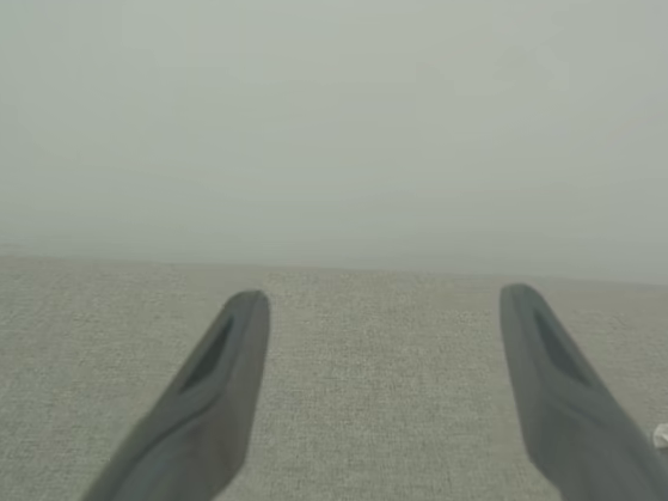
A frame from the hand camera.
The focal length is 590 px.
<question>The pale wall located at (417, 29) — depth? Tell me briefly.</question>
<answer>49.5 cm.</answer>
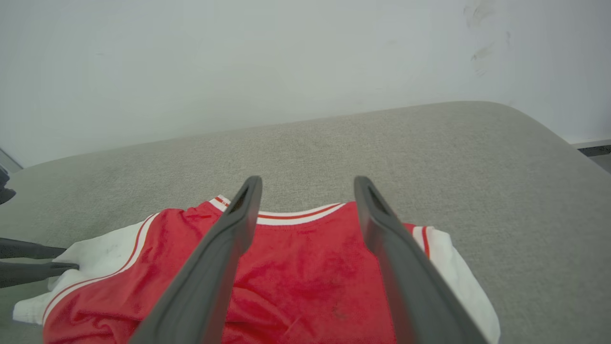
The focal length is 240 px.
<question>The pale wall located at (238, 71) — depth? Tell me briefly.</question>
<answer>53.8 cm.</answer>
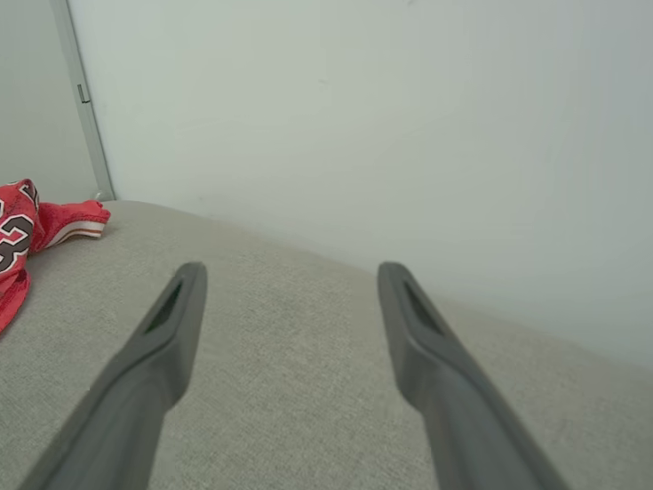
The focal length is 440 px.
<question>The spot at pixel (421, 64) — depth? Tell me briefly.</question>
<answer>50.6 cm.</answer>
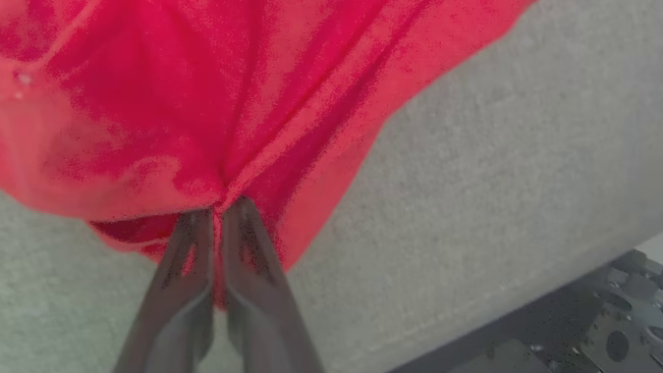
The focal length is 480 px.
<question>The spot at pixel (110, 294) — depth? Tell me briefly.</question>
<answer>11.9 cm.</answer>
